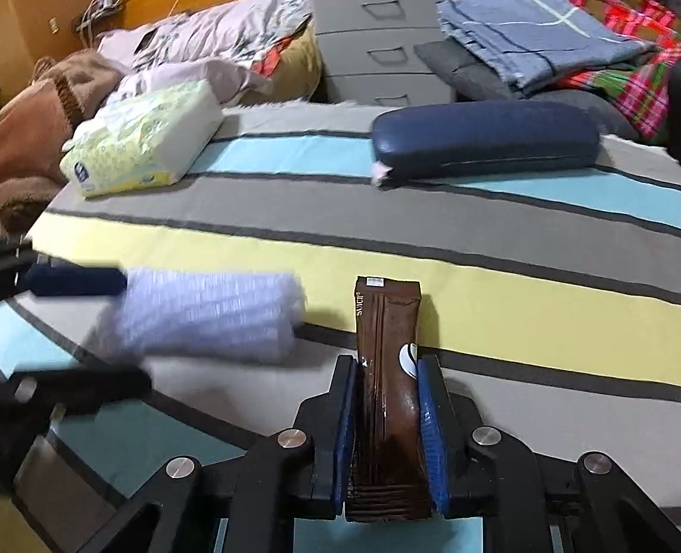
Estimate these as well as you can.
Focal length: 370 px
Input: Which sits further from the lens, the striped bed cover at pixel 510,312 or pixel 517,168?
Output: Pixel 517,168 is more distant.
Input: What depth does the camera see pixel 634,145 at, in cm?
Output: Close to 19.3cm.
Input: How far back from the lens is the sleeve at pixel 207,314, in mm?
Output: It's about 143mm away.
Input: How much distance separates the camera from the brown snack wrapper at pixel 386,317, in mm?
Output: Close to 133mm.
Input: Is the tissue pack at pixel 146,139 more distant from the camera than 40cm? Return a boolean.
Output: false
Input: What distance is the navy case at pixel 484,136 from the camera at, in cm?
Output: Roughly 18.6cm.
